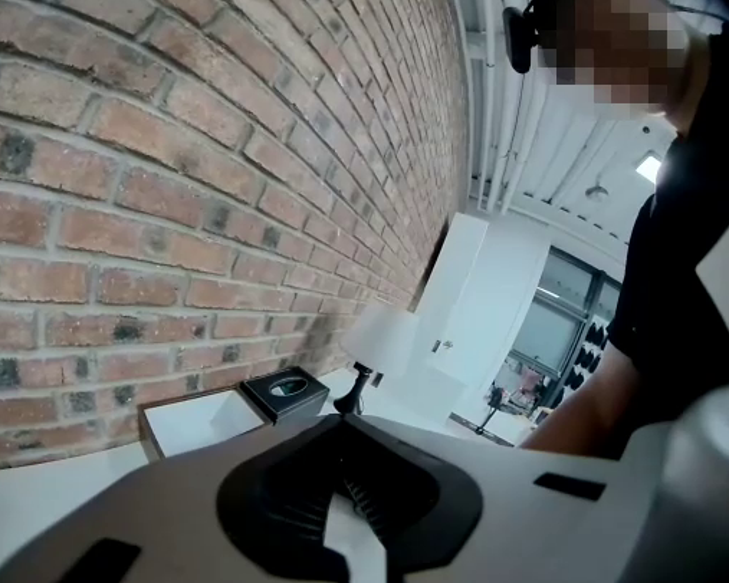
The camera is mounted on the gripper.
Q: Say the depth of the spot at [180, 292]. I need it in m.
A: Looks like 0.25 m.
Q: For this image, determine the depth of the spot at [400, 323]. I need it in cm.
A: Approximately 58 cm.
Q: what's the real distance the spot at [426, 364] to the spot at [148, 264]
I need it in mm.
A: Best guess: 1726 mm.
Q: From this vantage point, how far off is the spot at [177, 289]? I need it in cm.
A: It's 24 cm away.
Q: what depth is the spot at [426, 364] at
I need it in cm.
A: That's 163 cm.
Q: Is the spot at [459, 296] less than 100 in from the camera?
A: yes
